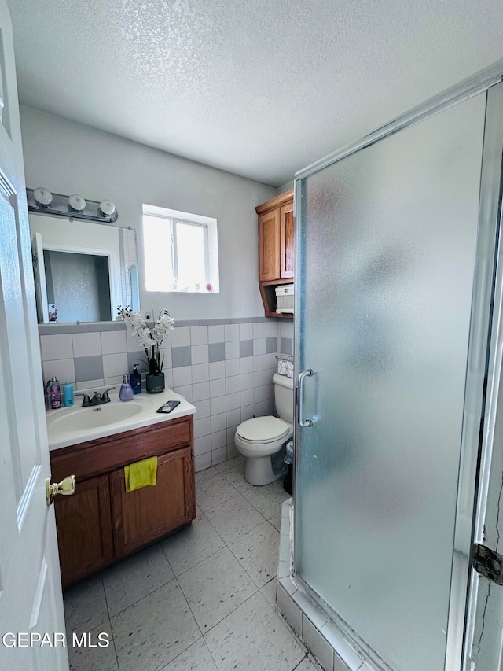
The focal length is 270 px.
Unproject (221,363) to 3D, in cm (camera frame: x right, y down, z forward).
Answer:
(-25, 23, 226)

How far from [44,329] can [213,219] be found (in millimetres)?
1358

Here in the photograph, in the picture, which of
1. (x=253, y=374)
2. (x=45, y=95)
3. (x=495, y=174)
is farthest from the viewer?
(x=253, y=374)

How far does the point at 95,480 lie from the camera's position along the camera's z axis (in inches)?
49.9

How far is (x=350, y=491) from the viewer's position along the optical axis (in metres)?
0.99

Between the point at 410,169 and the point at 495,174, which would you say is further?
the point at 410,169

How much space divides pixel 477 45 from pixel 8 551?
208 centimetres

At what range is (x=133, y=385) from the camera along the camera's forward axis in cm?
176

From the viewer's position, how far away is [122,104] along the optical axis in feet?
4.57

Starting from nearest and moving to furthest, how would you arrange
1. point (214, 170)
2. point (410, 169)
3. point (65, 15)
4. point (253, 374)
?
point (410, 169) → point (65, 15) → point (214, 170) → point (253, 374)

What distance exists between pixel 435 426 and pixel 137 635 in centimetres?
145

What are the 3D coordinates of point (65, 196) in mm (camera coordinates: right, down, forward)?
(-1056, -790, 1558)

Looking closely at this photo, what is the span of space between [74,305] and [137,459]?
0.96 m

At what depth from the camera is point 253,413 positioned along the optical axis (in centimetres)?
249

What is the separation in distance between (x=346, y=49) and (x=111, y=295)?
5.49 ft

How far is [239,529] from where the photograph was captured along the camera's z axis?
1677 millimetres

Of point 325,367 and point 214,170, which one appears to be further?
point 214,170

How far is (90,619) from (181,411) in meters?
0.93

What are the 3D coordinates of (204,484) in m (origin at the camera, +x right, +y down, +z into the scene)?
(-0.35, 1.12, 2.08)

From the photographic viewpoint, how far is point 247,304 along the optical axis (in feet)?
7.82

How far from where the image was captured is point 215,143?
1.74m

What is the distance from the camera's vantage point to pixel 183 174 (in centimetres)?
195

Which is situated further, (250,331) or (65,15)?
(250,331)
